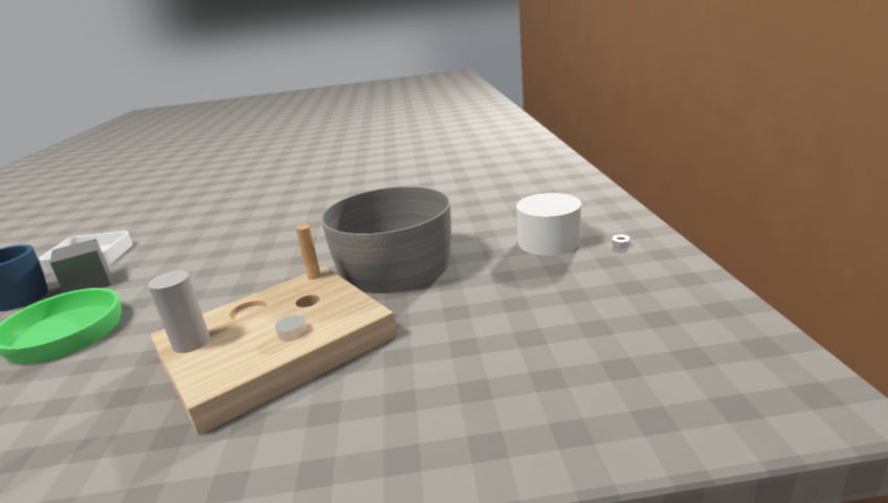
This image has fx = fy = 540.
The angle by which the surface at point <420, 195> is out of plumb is 2 deg.
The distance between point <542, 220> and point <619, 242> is 7.1 cm.
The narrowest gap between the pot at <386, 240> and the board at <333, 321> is 0.7 cm.
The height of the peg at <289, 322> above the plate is 0.8 cm.
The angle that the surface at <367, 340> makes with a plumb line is 0 deg.
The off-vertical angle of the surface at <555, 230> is 0 deg.
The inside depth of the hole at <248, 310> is 0.5 cm.
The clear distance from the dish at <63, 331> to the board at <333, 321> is 6.8 cm.
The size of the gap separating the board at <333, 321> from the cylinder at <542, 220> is 15.7 cm.
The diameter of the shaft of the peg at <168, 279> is 2.5 cm.
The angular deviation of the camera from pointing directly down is 65 deg.
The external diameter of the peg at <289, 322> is 2.0 cm.
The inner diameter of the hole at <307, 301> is 1.8 cm.
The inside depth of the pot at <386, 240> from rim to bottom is 5.4 cm.
